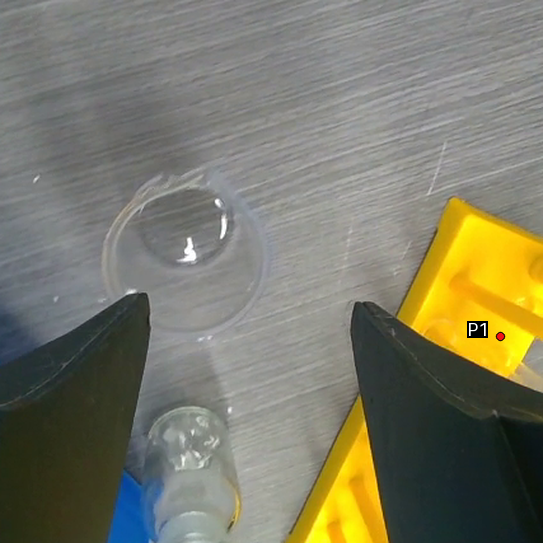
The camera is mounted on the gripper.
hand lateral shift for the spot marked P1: Right by 133 millimetres.
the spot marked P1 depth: 266 millimetres.
